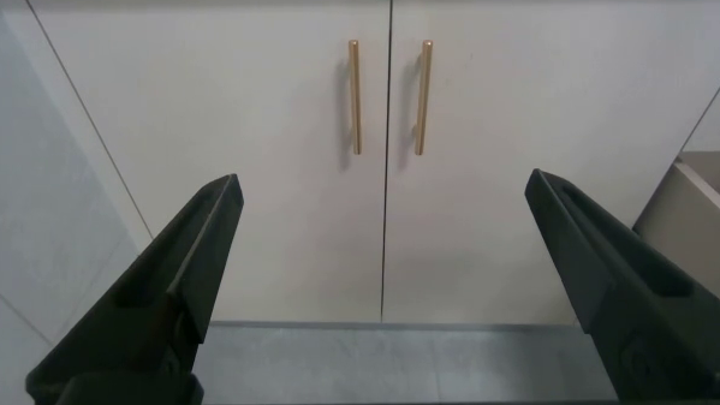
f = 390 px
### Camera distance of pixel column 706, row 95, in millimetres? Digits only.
472

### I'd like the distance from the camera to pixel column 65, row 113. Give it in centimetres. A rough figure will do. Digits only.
50

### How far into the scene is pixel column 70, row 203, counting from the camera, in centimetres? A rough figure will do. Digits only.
53

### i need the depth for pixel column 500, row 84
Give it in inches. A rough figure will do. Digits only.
18

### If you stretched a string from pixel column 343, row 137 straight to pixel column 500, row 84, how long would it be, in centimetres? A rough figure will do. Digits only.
20

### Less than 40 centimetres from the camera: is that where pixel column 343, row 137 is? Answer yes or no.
No.

